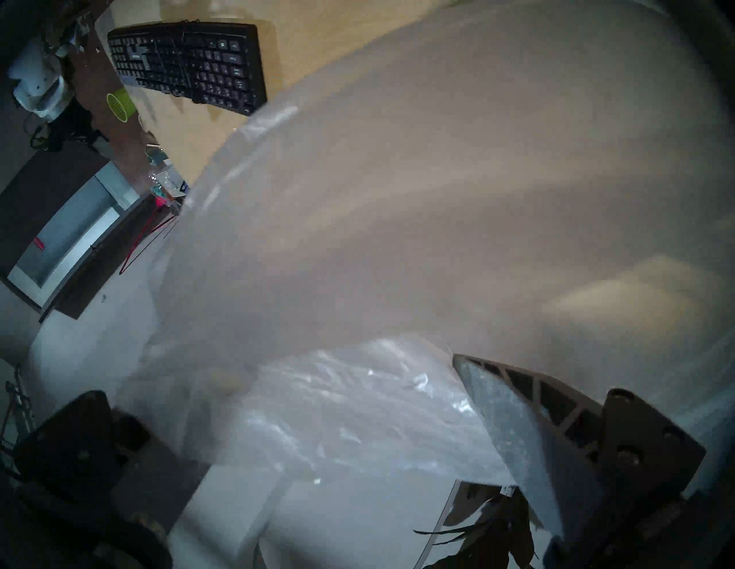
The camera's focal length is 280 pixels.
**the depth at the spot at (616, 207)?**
279 mm

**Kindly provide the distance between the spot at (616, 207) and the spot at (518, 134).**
147 mm

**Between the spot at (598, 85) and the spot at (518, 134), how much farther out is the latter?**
79 mm

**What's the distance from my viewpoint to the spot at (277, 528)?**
1305 mm

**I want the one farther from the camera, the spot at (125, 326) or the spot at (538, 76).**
The spot at (125, 326)

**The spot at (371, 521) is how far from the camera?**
1272 mm

